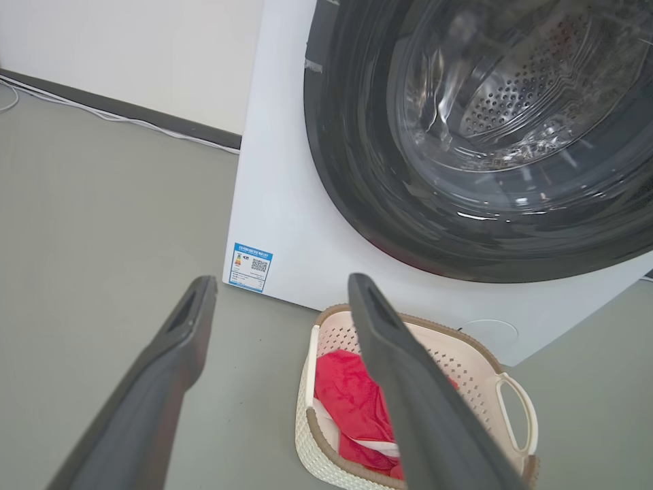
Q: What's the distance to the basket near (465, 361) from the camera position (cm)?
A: 55.9
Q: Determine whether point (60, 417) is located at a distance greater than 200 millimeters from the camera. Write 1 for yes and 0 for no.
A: 1
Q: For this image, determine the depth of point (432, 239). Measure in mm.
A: 473
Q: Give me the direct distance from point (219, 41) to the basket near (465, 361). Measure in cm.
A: 93.9
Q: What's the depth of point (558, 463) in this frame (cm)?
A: 60.4
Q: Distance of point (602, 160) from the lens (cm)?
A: 41.4
